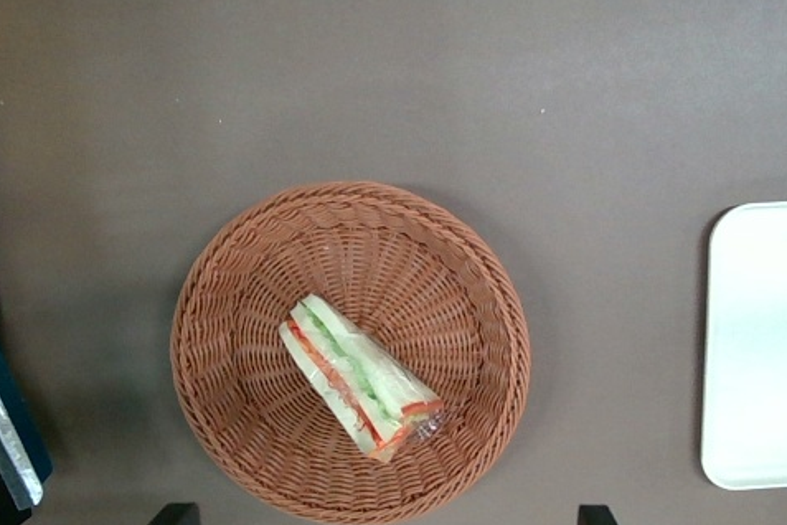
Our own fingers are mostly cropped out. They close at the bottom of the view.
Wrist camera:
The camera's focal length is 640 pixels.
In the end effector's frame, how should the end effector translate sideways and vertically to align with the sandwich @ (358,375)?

Left: 4.8 cm, down: 5.0 cm.

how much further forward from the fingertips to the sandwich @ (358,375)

Approx. 31.5 cm.

